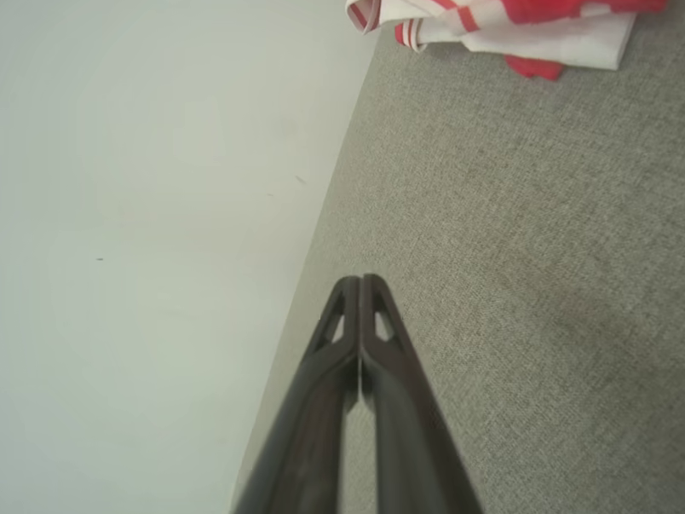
The camera sees the surface at column 549, row 371 at a depth of 13 cm.
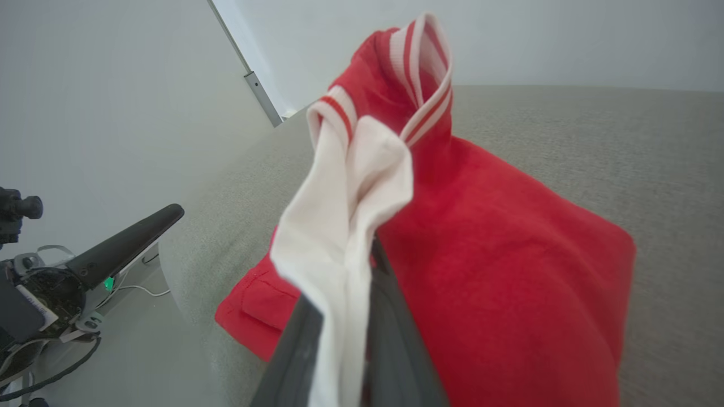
The camera sees the surface at column 535, row 27 at a depth of 43 cm.
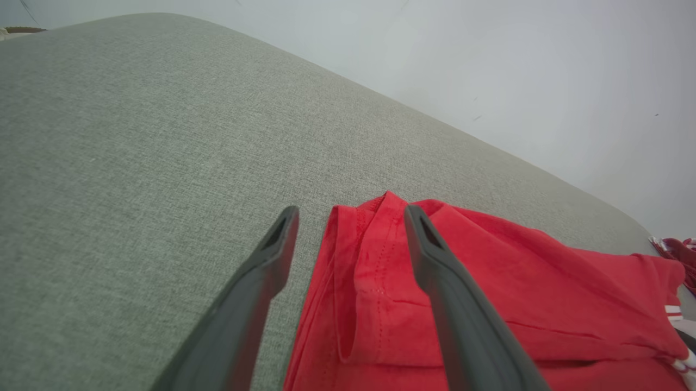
The camera sees the surface at column 163, row 195 at a depth of 14 cm.
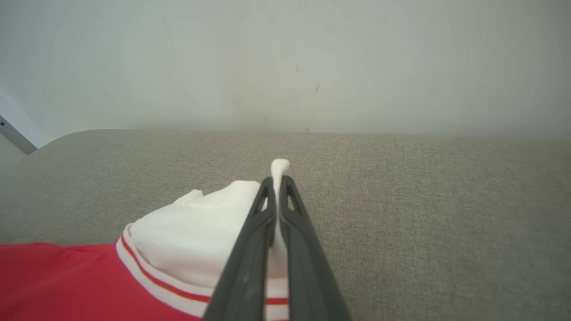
The camera sees the pale wall at column 286, row 63 at a depth of 36 cm.
